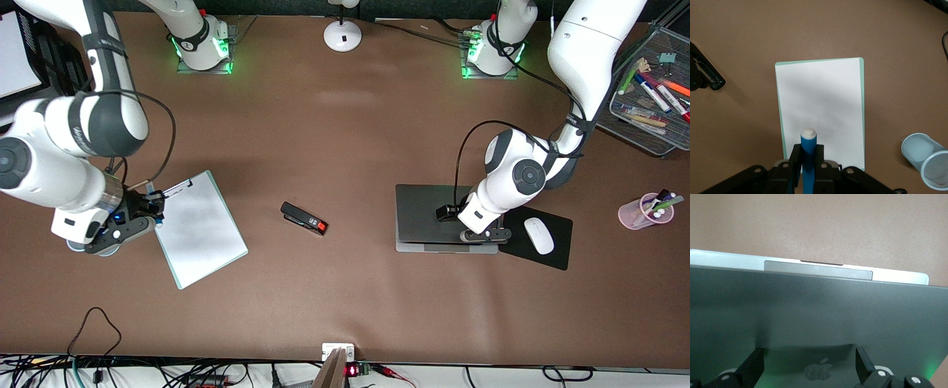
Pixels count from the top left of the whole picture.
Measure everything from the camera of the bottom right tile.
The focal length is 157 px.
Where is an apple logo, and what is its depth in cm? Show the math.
Location: (819, 371)
Opposite edges: (806, 377), (832, 366)
Size in the image = √((832 - 806)² + (377 - 366)²) = 28 px
True size ≈ 3.1 cm
Depth = focal length × true size / size in the image = 157 × 3.1 / 28 = 17.4 cm
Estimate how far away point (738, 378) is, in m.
0.107
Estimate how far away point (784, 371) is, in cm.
15.9
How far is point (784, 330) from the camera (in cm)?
14.1
